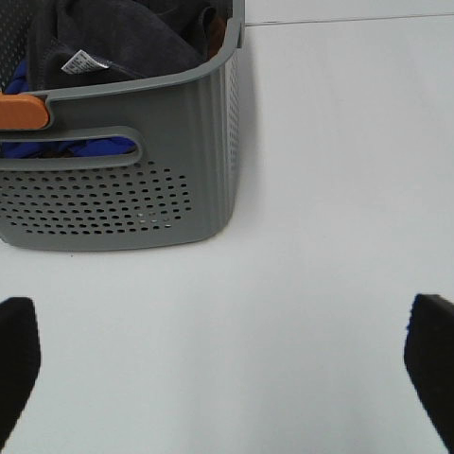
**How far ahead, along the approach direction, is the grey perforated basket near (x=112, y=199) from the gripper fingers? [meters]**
About 0.252 meters.

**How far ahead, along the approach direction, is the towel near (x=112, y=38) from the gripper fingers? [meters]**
About 0.414 meters.

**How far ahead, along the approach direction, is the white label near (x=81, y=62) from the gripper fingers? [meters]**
About 0.340 meters.

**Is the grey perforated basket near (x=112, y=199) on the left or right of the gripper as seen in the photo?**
Left.

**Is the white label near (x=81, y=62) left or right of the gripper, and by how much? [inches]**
Left by 4.8 inches.

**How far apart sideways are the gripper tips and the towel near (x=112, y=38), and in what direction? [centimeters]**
Left by 10.9 centimeters.

